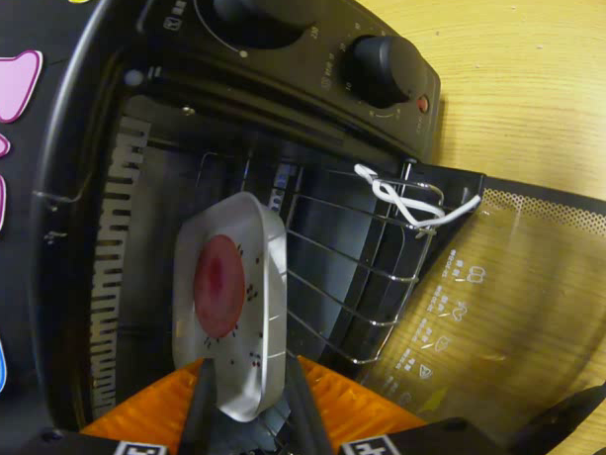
Of the point at (405, 93) and the point at (403, 422), the one nearer the lens is the point at (403, 422).
The z-distance from the camera to the point at (193, 323) is 22 cm.
Measured from the camera, the point at (486, 57) is 16 cm away.
The distance from the camera to the point at (469, 136) comes out to 18 cm.
